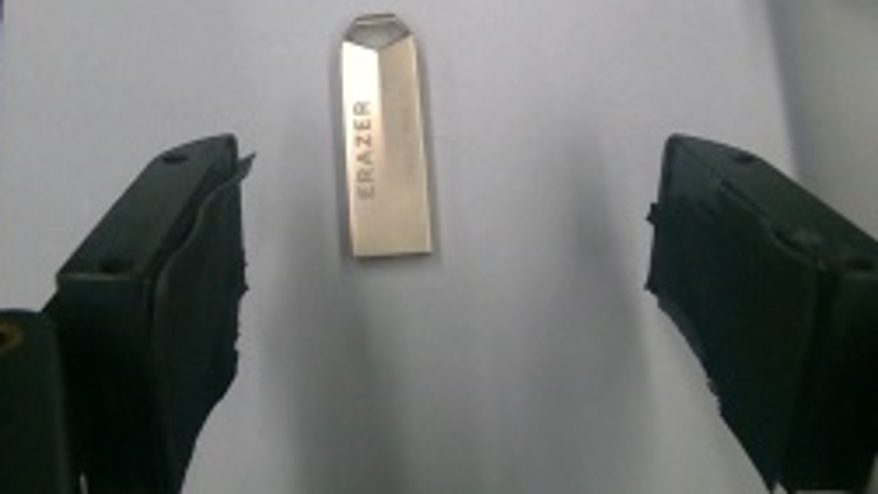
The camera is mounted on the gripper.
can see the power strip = 0.
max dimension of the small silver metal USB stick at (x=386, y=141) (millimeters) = 38
